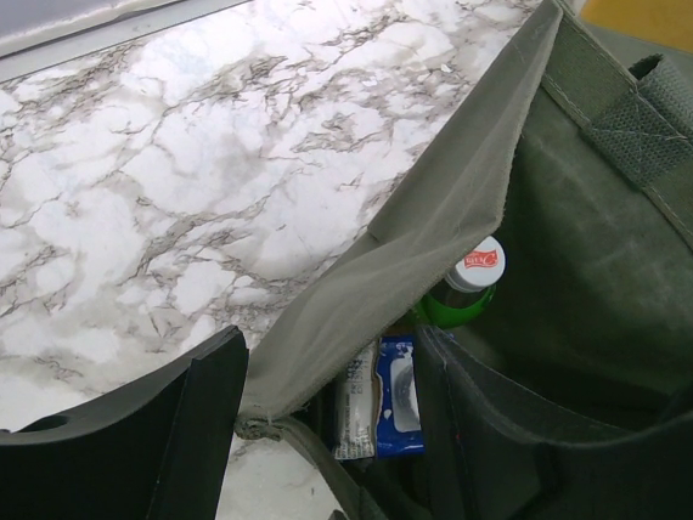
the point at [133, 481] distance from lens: 7.0cm
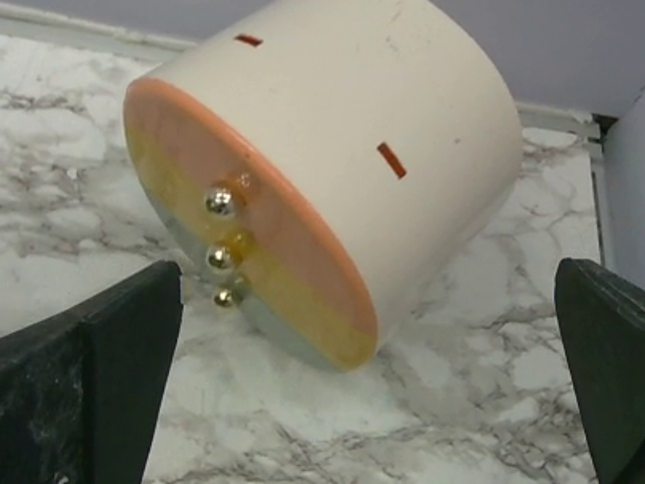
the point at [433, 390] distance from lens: 54.0cm
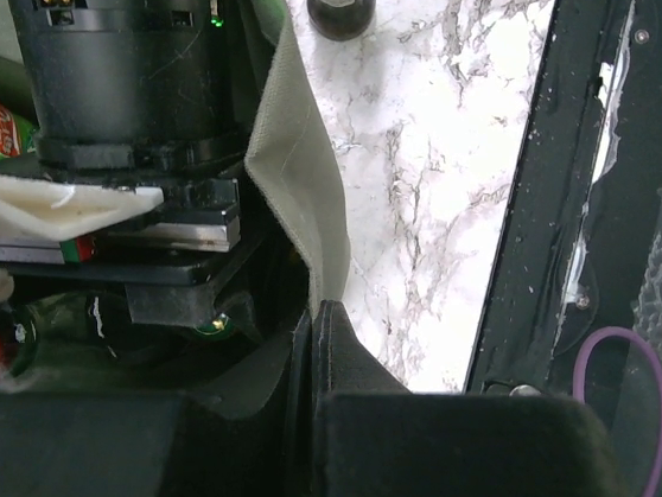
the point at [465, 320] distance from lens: 40.4cm
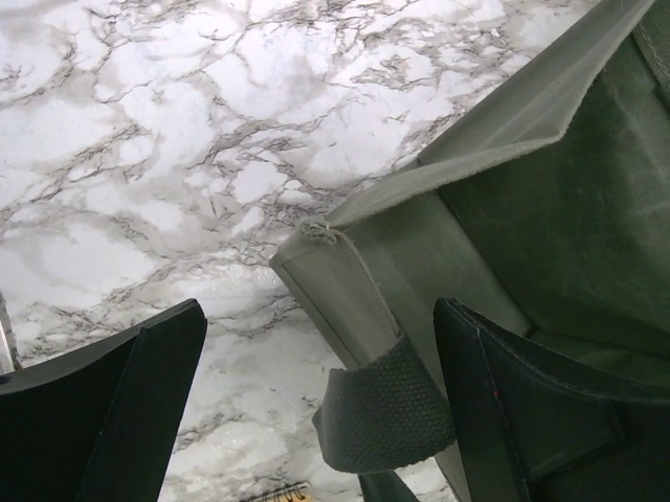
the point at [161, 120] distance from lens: 42.4cm
